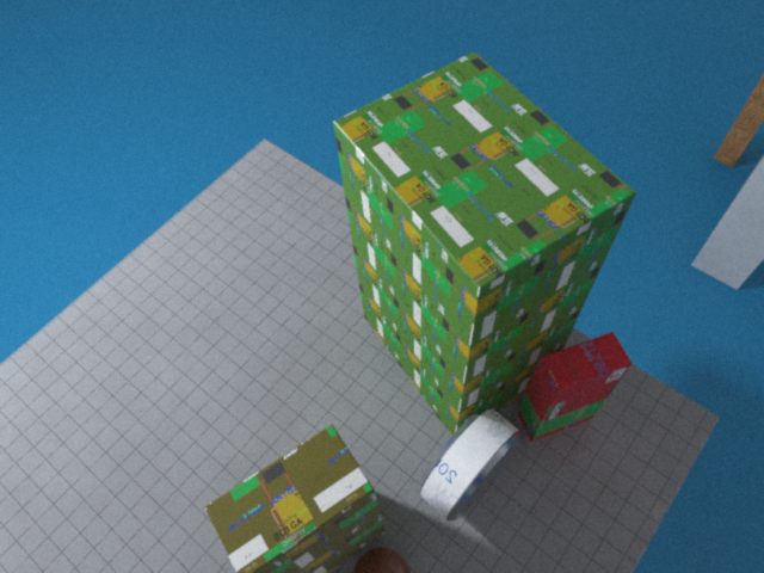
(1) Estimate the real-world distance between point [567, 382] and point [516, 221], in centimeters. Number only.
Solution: 15
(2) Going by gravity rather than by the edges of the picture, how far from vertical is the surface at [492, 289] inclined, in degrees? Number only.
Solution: 1
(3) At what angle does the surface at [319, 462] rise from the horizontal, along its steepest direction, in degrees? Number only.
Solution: 0
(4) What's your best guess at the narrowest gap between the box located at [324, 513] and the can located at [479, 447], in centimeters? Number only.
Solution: 3
